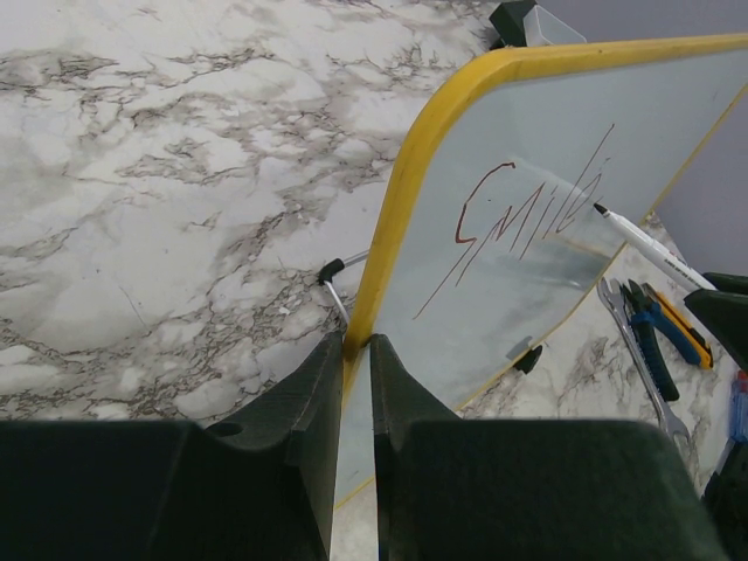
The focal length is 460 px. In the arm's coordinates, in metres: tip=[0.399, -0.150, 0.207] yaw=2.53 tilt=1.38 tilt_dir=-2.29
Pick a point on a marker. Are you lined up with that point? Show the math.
Marker: at (652, 250)
Going straight down, the gripper lands at: (357, 344)
Error right in the picture ≈ 0.161 m
Error up in the picture ≈ 0.073 m
Picture right, in the arm's axes = (cos(yaw), sin(yaw)) = (cos(2.53), sin(2.53)) = (-0.819, 0.574)
Picture up, in the arm's axes = (-sin(yaw), cos(yaw)) = (-0.574, -0.819)
Move = error right × picture right + error up × picture up = 0.161 × (-0.819, 0.574) + 0.073 × (-0.574, -0.819) = (-0.174, 0.033) m
Goal = tip + move = (0.399, -0.150) + (-0.174, 0.033) = (0.225, -0.117) m
Distance to move = √((-0.174)² + 0.033²) = 0.177 m
Lined up (within 0.02 m)? 0.177 ≥ 0.02, so no
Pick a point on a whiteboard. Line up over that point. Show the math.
Whiteboard: at (505, 244)
Going straight down, the gripper lands at: (357, 344)
Error right in the picture ≈ 0.055 m
Error up in the picture ≈ 0.045 m
Picture right, in the arm's axes = (cos(yaw), sin(yaw)) = (cos(2.53), sin(2.53)) = (-0.819, 0.574)
Picture up, in the arm's axes = (-sin(yaw), cos(yaw)) = (-0.574, -0.819)
Move = error right × picture right + error up × picture up = 0.055 × (-0.819, 0.574) + 0.045 × (-0.574, -0.819) = (-0.071, -0.005) m
Goal = tip + move = (0.399, -0.150) + (-0.071, -0.005) = (0.328, -0.155) m
Distance to move = √((-0.071)² + (-0.005)²) = 0.071 m
Lined up to begin with (within 0.02 m)? 0.071 ≥ 0.02, so no
